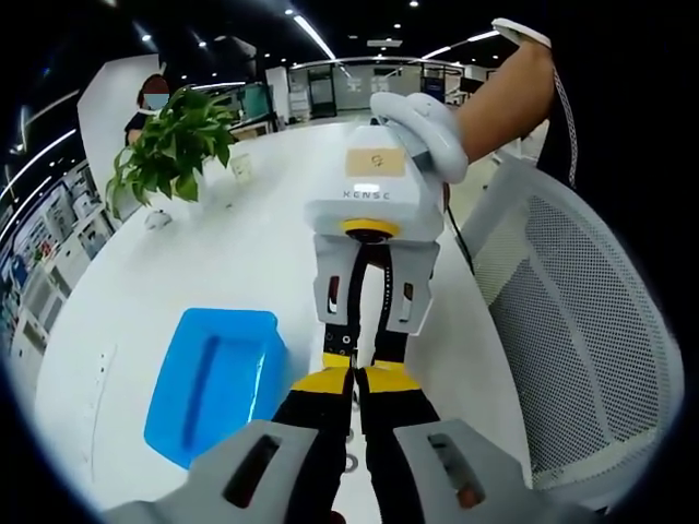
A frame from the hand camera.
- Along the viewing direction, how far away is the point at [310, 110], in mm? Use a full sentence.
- Seen from the camera, the point at [310, 110] lies at a depth of 4790 mm.
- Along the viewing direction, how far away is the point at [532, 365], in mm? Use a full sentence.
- Seen from the camera, the point at [532, 365] lies at a depth of 199 mm.
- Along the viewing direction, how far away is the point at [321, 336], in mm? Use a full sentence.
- Seen from the camera, the point at [321, 336] lies at a depth of 240 mm.
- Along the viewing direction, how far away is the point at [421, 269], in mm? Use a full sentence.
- Seen from the camera, the point at [421, 269] lies at a depth of 148 mm.
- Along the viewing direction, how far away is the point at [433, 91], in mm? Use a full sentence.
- Seen from the camera, the point at [433, 91] lies at a depth of 4172 mm.
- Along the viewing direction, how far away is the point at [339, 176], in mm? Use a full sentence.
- Seen from the camera, the point at [339, 176] lies at a depth of 92 mm.
